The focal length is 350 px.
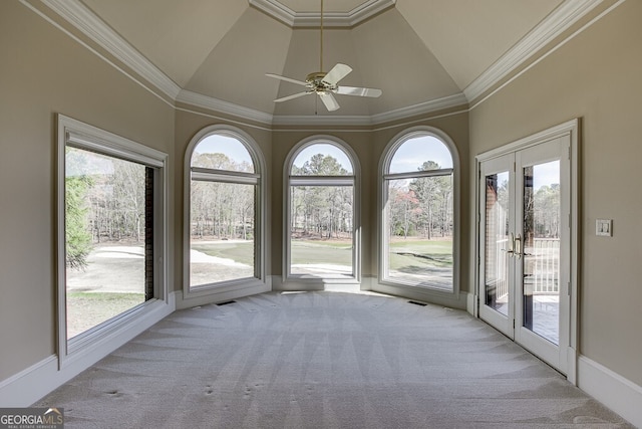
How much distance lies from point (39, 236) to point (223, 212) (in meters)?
2.86

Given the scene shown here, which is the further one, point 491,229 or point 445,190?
point 445,190

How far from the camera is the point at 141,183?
4230 mm

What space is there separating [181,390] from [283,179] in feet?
12.4

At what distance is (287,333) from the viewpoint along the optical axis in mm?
3898

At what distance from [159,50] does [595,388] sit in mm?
5124

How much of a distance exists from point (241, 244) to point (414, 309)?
2.86m

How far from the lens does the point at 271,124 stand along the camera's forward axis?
231 inches

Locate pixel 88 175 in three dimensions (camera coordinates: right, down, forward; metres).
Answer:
(-2.21, -0.37, 3.29)

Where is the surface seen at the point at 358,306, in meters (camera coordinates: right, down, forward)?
(0.54, 1.32, 4.97)

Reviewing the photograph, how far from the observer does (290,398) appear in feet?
8.38

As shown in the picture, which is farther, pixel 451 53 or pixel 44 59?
pixel 451 53

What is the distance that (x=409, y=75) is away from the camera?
16.2 ft

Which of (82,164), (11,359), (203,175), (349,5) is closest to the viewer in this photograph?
(11,359)

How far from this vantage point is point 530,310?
138 inches

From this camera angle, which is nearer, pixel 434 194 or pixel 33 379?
pixel 33 379

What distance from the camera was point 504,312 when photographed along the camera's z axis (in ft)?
13.0

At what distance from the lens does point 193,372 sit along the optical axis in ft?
9.72

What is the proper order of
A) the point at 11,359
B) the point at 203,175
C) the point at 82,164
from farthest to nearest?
the point at 203,175
the point at 82,164
the point at 11,359

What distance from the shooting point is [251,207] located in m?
5.75

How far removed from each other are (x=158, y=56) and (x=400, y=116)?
349 centimetres

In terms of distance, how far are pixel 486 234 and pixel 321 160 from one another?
288 centimetres

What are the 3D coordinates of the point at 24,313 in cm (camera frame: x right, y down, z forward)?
(-212, 71, 247)
